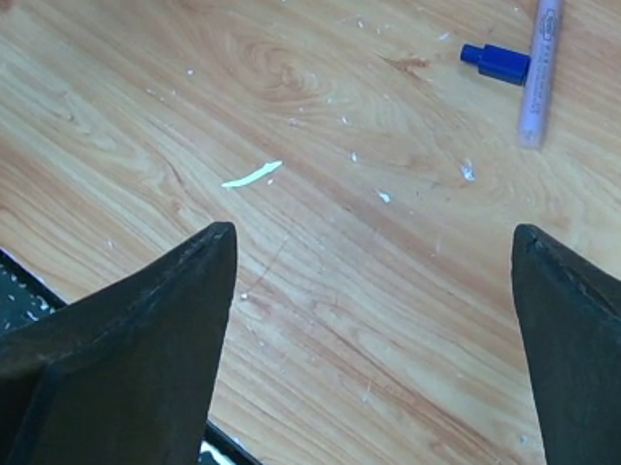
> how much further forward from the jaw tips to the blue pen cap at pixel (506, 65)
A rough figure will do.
0.15m in the pointing direction.
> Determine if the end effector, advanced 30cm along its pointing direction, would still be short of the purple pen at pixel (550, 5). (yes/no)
No.
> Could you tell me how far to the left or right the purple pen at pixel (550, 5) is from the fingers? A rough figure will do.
Best guess: 0.09m to the right.
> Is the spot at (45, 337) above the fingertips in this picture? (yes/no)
No.
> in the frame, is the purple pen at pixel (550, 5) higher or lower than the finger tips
The purple pen at pixel (550, 5) is higher in the frame.
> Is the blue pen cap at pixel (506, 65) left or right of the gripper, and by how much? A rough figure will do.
Something like 0.07m to the right.
